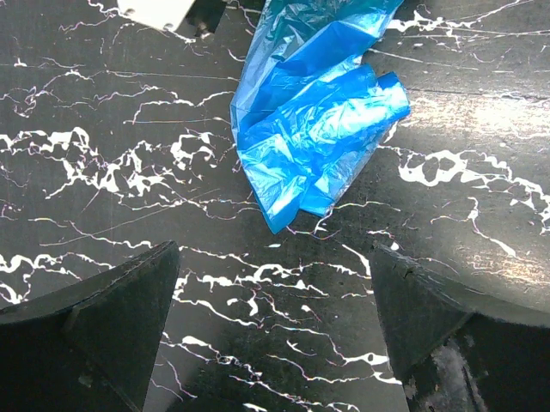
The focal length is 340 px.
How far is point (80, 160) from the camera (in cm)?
32.9
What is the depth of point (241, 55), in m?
0.263
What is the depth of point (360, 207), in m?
0.257
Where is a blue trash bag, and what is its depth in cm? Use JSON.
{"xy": [314, 112], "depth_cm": 21.8}
